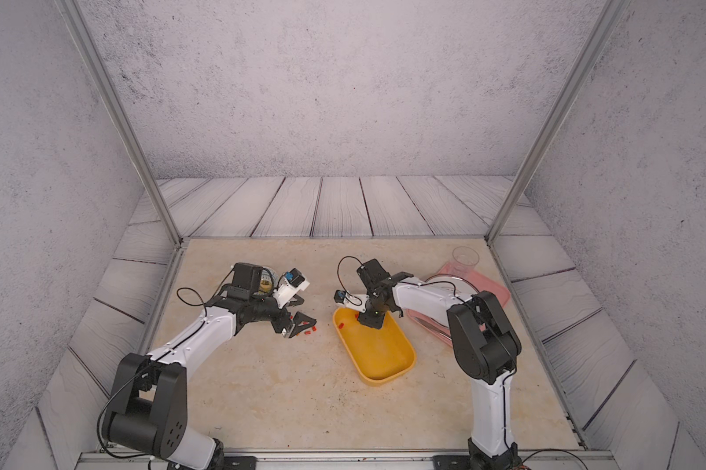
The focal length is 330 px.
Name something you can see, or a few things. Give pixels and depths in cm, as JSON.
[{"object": "clear plastic cup", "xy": [465, 261], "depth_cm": 110.4}]
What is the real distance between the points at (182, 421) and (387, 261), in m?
0.854
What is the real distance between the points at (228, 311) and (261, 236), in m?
0.675
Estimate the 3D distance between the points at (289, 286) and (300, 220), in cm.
50.8
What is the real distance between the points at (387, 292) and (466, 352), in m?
0.230
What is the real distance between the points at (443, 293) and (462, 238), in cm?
70.9
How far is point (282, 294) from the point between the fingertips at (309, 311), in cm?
11.1
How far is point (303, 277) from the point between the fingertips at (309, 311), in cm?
12.1
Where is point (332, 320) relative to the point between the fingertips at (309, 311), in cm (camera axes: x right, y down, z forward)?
6.4, 3.9, 9.9
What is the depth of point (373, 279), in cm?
81.7
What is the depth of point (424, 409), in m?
0.844
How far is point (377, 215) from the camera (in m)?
1.199
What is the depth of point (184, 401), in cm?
46.6
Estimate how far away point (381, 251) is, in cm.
120.4
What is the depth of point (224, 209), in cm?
117.7
